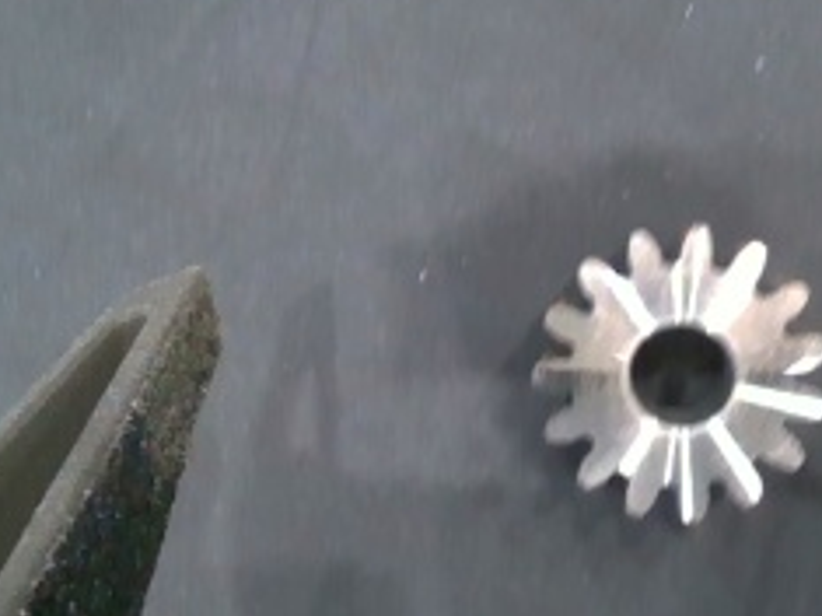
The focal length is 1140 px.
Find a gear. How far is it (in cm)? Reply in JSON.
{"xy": [683, 379], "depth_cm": 16.5}
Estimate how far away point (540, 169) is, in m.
0.184
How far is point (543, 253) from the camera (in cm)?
18.5
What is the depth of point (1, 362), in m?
0.192
